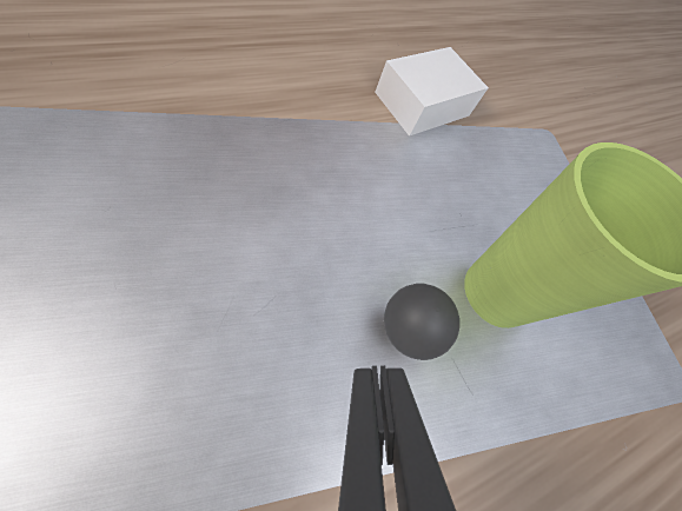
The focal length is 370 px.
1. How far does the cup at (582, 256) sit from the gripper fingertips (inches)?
4 inches
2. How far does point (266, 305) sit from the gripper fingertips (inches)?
4 inches
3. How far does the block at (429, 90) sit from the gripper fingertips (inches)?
9 inches
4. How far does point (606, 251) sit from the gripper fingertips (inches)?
4 inches
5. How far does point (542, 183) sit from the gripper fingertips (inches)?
10 inches
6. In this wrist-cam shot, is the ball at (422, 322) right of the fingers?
yep
